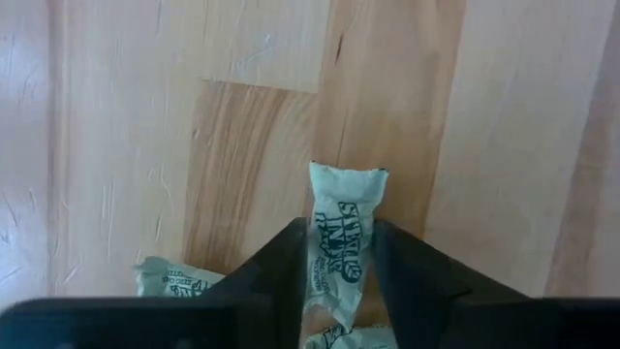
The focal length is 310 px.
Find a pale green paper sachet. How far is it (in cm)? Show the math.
Position in the image: (347, 189)
Opposite edges: (335, 319), (348, 169)
Apparent span = √((348 − 335)² + (319 − 169)²) = 151 px
Real span ≈ 4.9 cm
Depth = focal length × real span / apparent span = 310 × 4.9 / 151 = 10.1 cm
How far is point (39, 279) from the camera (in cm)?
12.6
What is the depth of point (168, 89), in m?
0.112
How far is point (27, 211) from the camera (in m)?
0.122
